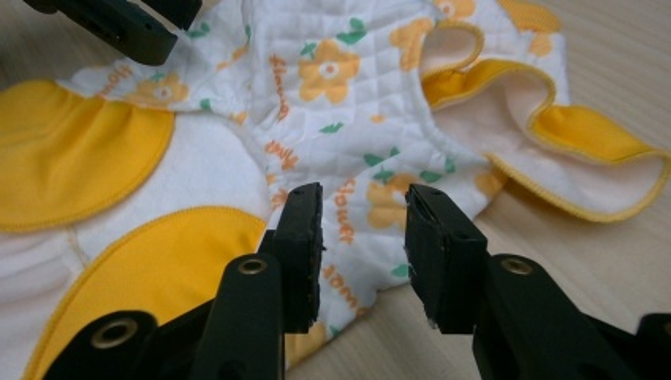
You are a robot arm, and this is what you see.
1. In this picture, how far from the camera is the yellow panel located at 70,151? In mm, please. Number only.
166
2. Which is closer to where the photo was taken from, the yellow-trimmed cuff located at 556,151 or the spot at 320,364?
spot at 320,364
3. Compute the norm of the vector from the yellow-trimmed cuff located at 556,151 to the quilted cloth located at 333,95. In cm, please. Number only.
9.8
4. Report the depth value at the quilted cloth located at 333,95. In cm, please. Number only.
15.7
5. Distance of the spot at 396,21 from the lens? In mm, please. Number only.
147
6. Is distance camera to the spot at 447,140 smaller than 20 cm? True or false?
true
